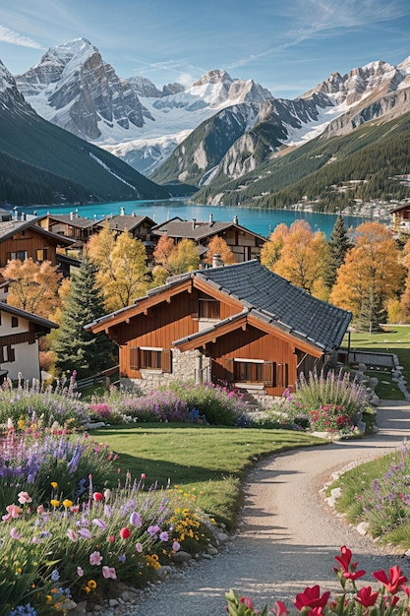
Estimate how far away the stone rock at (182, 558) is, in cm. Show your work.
Endpoints: (171, 558), (191, 556)
Real size ≈ 24.8 cm
Size in pixels = √((191 - 171)² + (558 - 556)²) = 20 px
Focal length ≈ 610 px
Depth = focal length × real size / size in pixels = 610 × 24.8 / 20 = 756.4 cm
